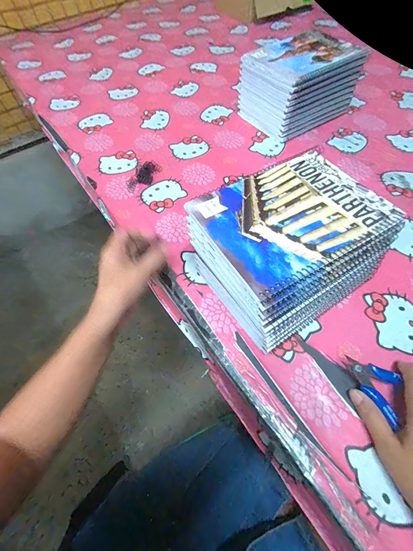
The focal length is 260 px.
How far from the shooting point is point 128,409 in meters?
1.082

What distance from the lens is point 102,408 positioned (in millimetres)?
1070

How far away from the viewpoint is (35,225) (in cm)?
151.5

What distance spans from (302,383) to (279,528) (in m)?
0.228

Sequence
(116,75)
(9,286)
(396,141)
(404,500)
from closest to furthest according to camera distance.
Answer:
(404,500) → (396,141) → (116,75) → (9,286)

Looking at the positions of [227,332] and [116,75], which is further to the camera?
[116,75]

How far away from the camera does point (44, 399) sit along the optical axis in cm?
29.8

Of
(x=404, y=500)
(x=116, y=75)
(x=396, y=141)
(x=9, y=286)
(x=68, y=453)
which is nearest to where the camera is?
(x=404, y=500)

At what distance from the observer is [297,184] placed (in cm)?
32.4

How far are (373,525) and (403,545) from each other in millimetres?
25

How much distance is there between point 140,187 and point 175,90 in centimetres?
38.0

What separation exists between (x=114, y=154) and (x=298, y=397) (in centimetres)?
56.4

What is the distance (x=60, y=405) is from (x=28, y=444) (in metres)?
0.044

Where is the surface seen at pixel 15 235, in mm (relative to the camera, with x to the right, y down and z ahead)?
(-1072, -223, 1485)

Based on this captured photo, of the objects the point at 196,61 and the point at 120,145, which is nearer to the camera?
the point at 120,145

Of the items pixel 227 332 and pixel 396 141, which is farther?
pixel 396 141

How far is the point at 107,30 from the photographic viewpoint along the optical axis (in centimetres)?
96.8

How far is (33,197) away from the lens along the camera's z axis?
1427 mm

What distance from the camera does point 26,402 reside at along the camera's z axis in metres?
0.295

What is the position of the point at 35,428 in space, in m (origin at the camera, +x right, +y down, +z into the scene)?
(-0.187, 0.166, 0.288)

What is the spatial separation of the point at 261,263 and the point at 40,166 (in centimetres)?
152.1

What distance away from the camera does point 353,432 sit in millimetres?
283

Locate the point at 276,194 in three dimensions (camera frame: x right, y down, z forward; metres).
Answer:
(0.085, -0.098, 0.318)
